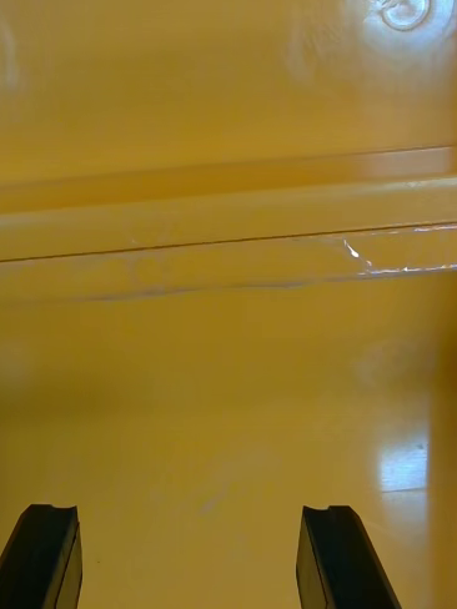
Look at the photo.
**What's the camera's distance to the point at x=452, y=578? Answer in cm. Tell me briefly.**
The point at x=452, y=578 appears at a camera distance of 29.2 cm.

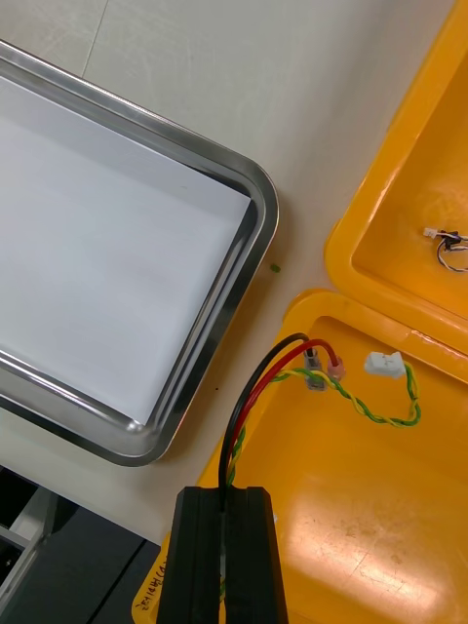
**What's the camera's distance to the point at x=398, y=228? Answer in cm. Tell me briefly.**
The point at x=398, y=228 appears at a camera distance of 27.9 cm.

